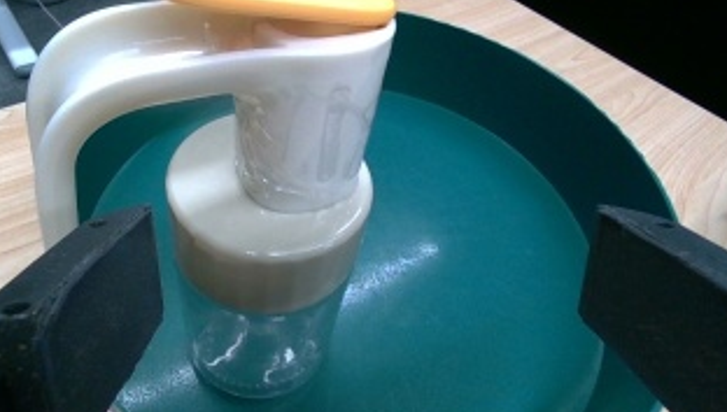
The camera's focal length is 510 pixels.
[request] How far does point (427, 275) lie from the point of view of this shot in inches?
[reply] Roughly 10.5 inches
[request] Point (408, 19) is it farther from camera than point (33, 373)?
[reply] Yes
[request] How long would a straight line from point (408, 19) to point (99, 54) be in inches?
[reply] Roughly 9.8 inches
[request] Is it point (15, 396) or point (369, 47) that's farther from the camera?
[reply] Point (369, 47)
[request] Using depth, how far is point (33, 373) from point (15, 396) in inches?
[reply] Roughly 0.2 inches
